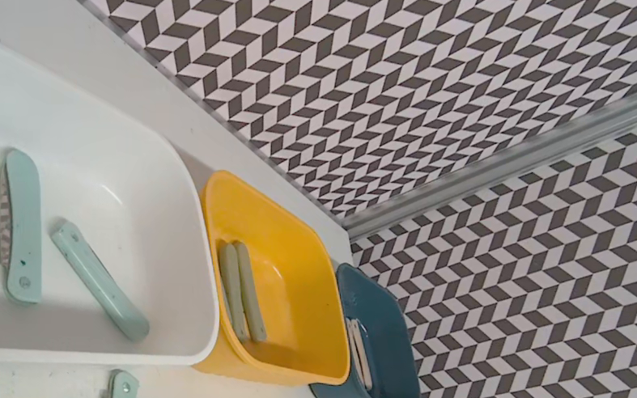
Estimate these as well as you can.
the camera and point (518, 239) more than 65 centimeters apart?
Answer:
yes
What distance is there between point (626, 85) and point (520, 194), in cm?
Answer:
That's roughly 17.5 centimeters.
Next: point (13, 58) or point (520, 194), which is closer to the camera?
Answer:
Point (13, 58) is in front.
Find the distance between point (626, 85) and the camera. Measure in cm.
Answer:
I'd say 87.0 centimeters.
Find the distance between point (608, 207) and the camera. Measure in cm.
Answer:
Depth: 88.9 centimeters.
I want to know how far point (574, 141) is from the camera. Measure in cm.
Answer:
Estimated at 92.0 centimeters.
